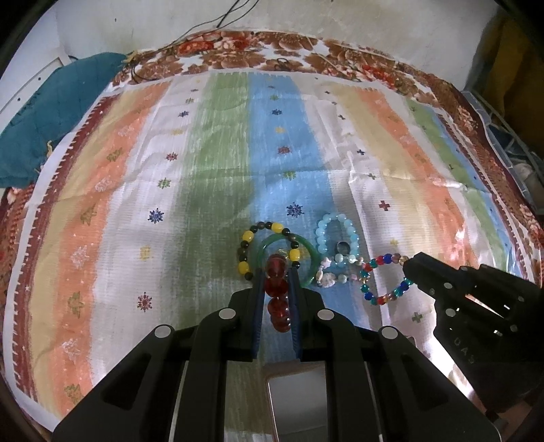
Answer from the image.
Relative to the camera, the point at <128, 80> sits at a depth of 44.0 centimetres.
Of the two, the point at <209, 248> and the point at <397, 98>, the one nearest the camera is the point at <209, 248>.
The point at <339, 269> lies at roughly 24.0 centimetres from the camera.
Of the two, the point at <389, 185> and the point at <297, 77>, the farther is the point at <297, 77>.
The distance between the camera and the point at <429, 342> comes out to 18.5 centimetres.
